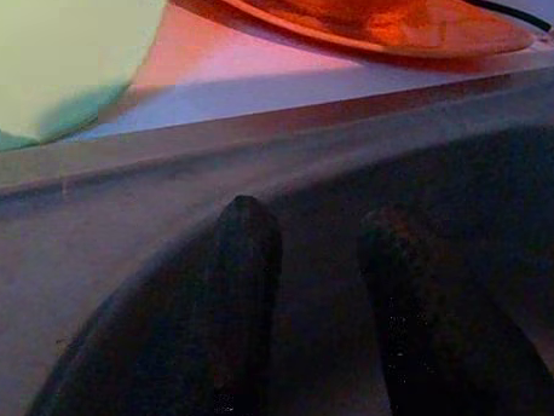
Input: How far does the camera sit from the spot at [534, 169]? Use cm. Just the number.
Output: 25.6
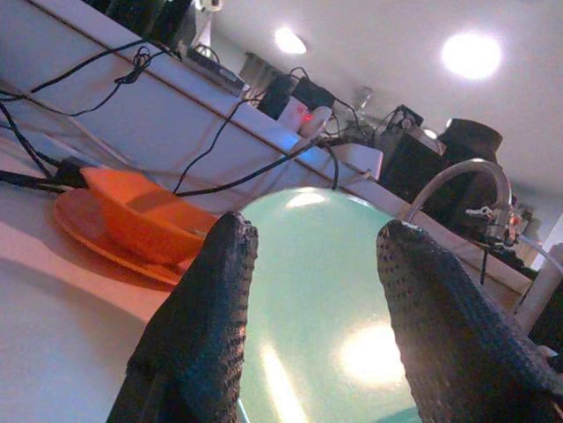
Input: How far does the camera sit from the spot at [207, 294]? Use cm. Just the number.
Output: 6.6
